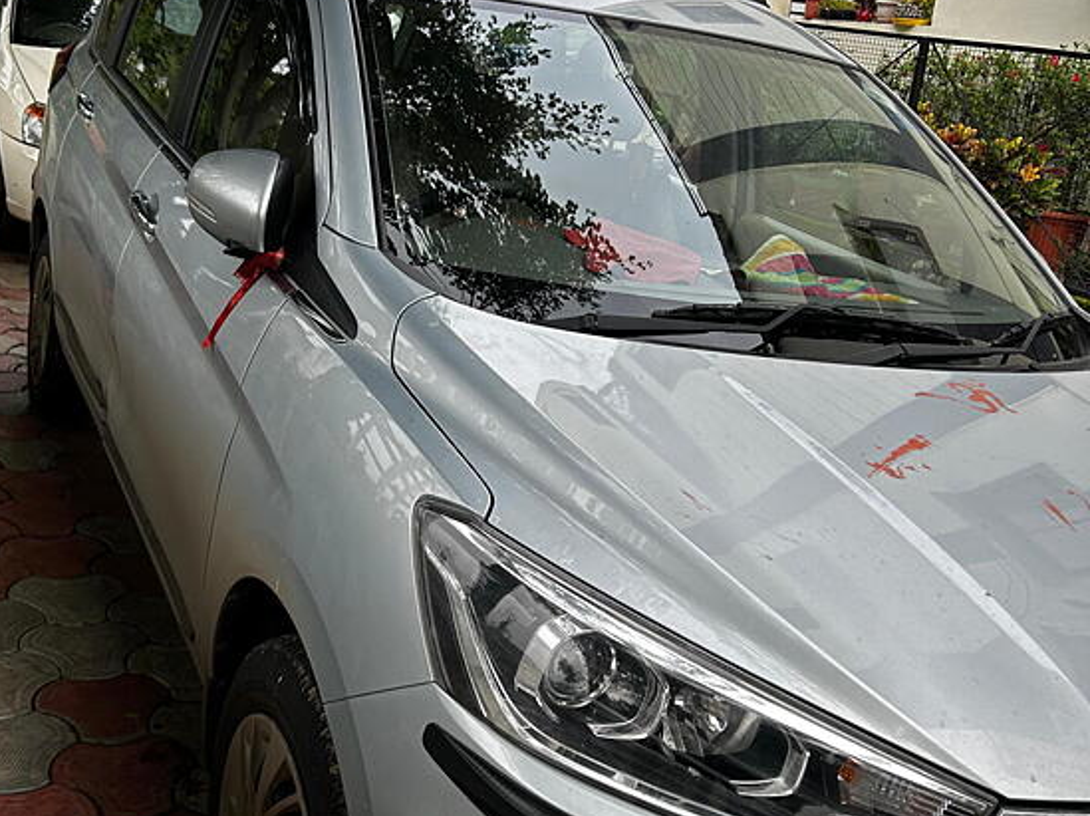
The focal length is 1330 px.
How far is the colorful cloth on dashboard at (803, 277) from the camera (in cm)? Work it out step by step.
Edges: (751, 254), (915, 303)
Real size ≈ 33.5 cm
Apparent size = √((915 - 751)² + (303 - 254)²) = 171 px
Distance = focal length · real size / apparent size = 1330 · 33.5 / 171 = 260.6 cm
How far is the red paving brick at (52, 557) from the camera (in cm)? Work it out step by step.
Edges: (7, 558), (97, 557)
Real size ≈ 25.8 cm
Apparent size = √((97 - 7)² + (558 - 557)²) = 90 px
Distance = focal length · real size / apparent size = 1330 · 25.8 / 90 = 381.3 cm
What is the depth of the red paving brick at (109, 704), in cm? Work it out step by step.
Edges: (38, 708), (165, 694)
Real size ≈ 30.1 cm
Apparent size = √((165 - 38)² + (708 - 694)²) = 128 px
Distance = focal length · real size / apparent size = 1330 · 30.1 / 128 = 312.8 cm
